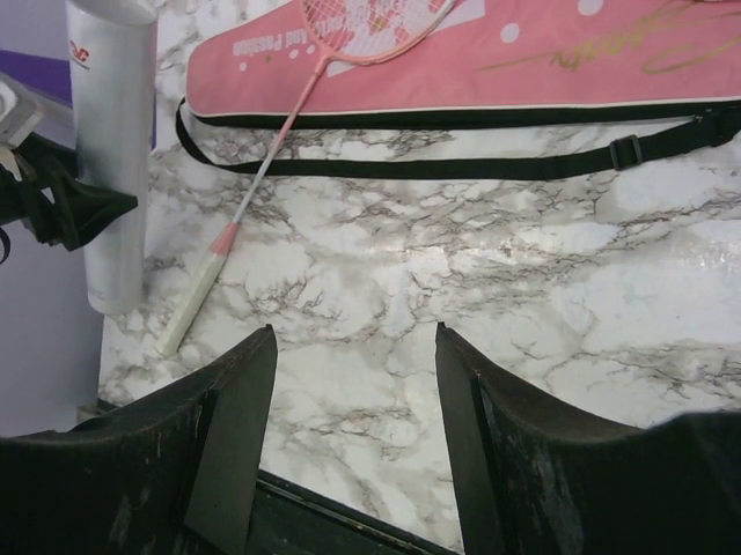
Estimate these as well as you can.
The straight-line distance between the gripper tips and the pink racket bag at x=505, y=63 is 33.3 centimeters.
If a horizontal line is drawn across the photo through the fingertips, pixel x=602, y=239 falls above it.
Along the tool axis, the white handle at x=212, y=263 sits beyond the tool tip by 29.1 centimeters.
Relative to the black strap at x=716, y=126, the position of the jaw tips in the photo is lower.
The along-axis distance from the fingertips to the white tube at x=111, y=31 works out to 29.8 centimeters.
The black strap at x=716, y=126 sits 31.8 centimeters from the gripper's fingertips.
